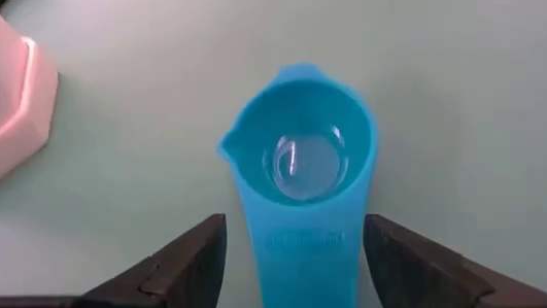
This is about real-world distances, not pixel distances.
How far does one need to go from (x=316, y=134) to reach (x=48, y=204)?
15.1cm

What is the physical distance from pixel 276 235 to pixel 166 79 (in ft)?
0.447

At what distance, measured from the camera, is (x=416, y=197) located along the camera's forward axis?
0.144 metres

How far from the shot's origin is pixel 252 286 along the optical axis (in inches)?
5.41

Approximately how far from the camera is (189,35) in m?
0.226

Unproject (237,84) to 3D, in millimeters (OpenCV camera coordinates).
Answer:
(-21, -40, 196)

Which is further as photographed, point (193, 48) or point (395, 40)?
point (193, 48)

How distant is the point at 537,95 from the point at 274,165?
0.126 meters

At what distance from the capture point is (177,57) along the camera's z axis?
0.715 ft

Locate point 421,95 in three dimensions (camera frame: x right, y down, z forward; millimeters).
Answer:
(74, -29, 169)

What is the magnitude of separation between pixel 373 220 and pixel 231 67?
139mm

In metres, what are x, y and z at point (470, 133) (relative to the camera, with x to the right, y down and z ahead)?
(0.090, -0.009, 0.154)

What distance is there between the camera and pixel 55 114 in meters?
0.214

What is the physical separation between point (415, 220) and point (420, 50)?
96 mm

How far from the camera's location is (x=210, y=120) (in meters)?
0.187

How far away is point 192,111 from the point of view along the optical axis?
193 millimetres

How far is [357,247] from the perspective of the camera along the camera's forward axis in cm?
11.5

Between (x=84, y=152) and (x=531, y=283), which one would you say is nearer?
(x=531, y=283)

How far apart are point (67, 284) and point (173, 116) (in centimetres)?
10.2

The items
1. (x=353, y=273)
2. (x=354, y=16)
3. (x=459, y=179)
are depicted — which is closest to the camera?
(x=353, y=273)

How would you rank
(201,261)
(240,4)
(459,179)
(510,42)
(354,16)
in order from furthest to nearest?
(240,4), (354,16), (510,42), (459,179), (201,261)

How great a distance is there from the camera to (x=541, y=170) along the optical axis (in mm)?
139
